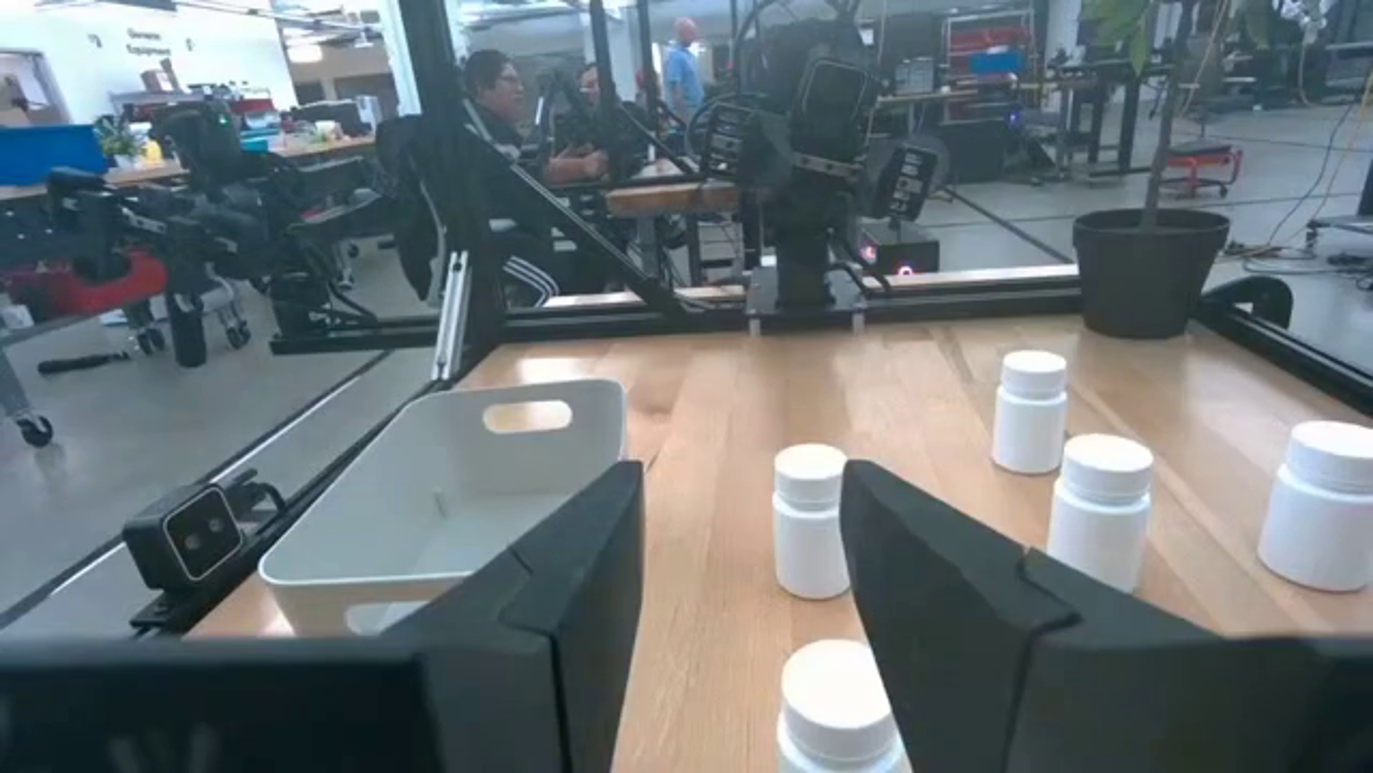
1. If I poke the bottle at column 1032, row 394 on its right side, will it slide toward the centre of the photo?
yes
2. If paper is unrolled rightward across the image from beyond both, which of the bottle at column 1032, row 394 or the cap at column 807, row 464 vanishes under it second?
the bottle
